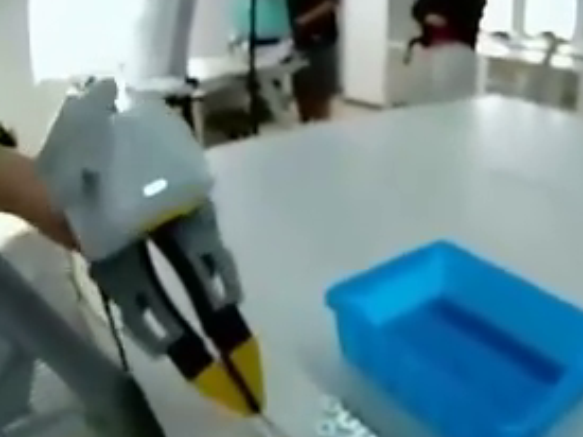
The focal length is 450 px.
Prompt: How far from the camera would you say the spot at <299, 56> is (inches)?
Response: 98.2 in

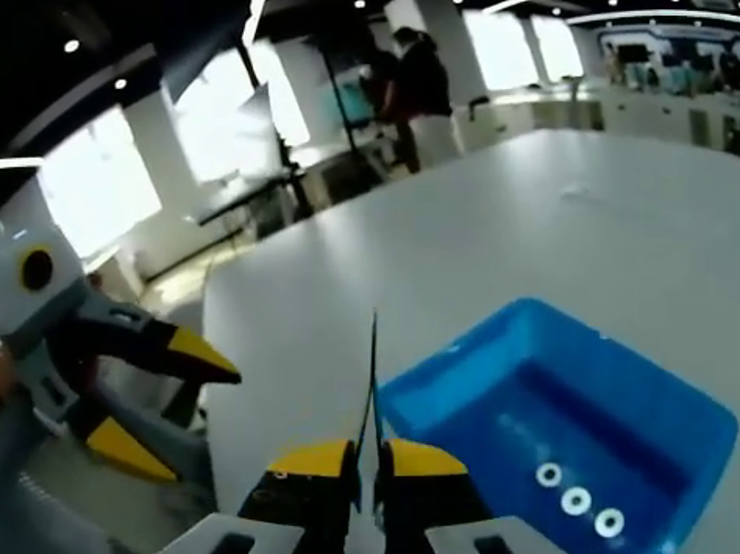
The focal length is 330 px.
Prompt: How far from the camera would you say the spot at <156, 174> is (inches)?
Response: 132.2 in

